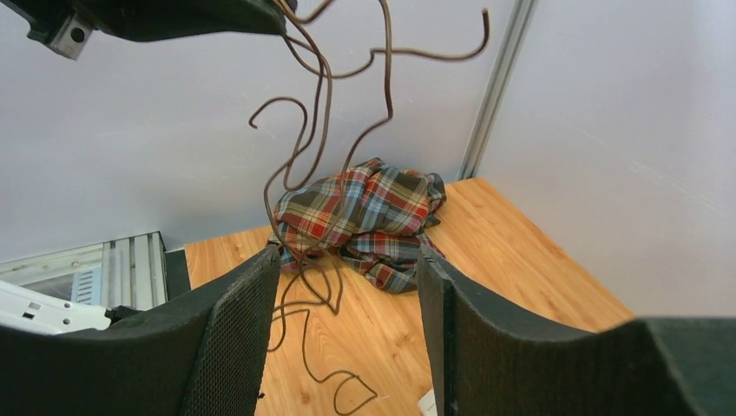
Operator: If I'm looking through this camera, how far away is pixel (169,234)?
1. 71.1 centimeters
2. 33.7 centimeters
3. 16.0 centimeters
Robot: 1.
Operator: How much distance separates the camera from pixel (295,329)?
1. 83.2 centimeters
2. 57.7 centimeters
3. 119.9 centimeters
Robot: 2.
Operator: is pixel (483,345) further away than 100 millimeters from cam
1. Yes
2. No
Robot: 2.
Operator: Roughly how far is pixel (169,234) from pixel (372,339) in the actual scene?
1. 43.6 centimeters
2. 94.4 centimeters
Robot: 1.
